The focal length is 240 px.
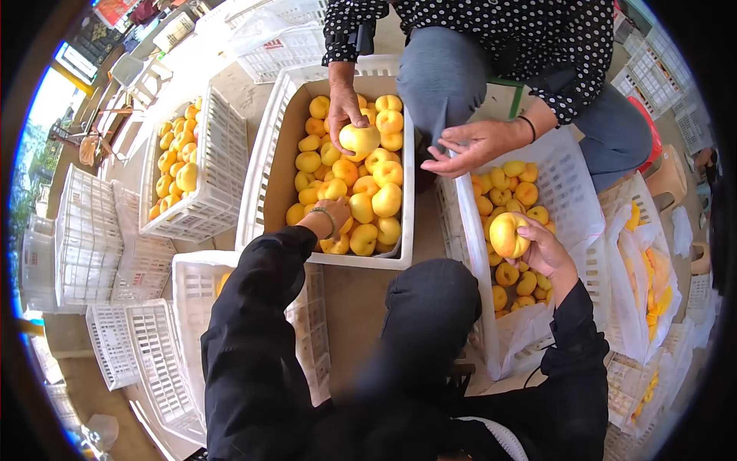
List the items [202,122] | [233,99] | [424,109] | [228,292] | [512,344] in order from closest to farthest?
[228,292] → [424,109] → [512,344] → [202,122] → [233,99]

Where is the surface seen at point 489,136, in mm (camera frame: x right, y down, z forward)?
(168, -140, 276)

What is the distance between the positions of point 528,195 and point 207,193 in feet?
2.960

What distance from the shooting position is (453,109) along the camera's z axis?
0.284 meters

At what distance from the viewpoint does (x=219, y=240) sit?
0.783 m

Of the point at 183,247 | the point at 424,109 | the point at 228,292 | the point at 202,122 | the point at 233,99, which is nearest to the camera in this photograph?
the point at 228,292

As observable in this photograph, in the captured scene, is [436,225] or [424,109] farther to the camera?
[436,225]

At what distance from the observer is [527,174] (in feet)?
1.820

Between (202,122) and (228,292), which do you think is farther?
(202,122)

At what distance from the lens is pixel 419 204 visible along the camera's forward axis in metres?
0.685

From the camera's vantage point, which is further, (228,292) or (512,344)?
(512,344)

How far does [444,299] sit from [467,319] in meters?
0.061

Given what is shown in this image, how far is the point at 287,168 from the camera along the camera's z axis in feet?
1.924

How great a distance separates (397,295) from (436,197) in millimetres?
434

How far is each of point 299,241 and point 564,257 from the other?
397 millimetres

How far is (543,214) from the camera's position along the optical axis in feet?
1.726

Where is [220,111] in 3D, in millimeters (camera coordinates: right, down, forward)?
(-539, -454, 638)

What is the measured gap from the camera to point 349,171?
59.9cm

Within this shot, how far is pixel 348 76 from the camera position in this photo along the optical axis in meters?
0.387

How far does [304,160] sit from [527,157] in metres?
0.635

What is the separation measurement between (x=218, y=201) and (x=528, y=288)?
920 millimetres

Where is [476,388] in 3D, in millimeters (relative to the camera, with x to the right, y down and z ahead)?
(343, 486, 586)

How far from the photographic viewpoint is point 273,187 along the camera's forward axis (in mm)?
530
